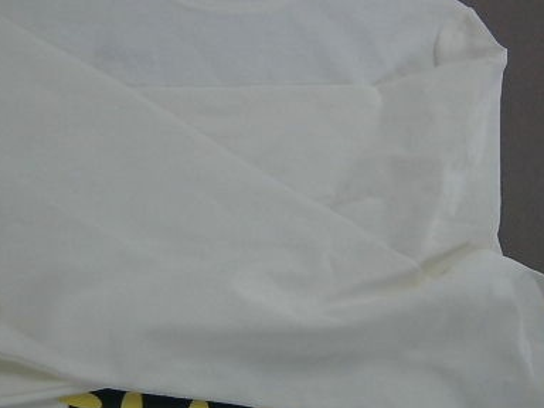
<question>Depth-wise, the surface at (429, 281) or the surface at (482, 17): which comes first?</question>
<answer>the surface at (429, 281)</answer>
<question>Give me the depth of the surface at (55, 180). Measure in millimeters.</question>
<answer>303mm</answer>
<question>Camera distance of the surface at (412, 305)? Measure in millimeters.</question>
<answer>368mm</answer>
